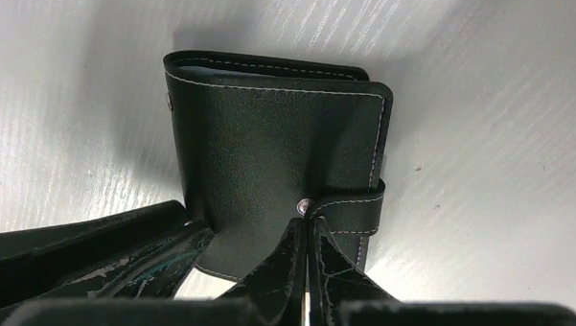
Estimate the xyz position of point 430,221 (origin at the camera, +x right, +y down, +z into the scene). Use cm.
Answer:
(6.2, 2.6, 17.6)

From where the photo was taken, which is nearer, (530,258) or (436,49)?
(436,49)

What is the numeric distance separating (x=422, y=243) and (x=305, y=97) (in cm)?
9.1

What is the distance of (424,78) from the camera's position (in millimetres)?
144

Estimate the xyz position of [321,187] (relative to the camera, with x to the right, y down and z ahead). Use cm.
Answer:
(1.3, 0.9, 15.7)

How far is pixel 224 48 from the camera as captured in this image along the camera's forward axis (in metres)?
0.151

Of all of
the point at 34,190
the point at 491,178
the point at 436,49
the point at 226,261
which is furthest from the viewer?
the point at 34,190

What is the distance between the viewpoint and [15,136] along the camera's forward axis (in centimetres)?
18.9

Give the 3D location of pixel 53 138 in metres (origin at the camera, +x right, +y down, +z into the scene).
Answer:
(-0.102, -0.011, 0.187)

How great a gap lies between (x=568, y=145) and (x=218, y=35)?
13.4 centimetres

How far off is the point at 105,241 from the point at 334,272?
0.099m

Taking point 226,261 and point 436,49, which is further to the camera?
point 226,261

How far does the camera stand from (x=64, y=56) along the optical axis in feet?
0.538

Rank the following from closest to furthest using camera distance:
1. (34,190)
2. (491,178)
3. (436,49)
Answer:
(436,49)
(491,178)
(34,190)

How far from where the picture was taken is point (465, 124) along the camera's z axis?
0.150 metres

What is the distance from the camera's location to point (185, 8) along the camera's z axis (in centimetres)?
14.6

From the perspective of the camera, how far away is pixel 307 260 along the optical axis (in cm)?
10.5

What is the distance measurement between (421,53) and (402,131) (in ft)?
0.099

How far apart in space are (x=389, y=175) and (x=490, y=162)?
39mm

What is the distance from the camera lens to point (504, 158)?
15.5cm

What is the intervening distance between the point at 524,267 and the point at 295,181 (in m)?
0.115

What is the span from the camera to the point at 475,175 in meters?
0.160

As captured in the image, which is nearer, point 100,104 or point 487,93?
point 487,93
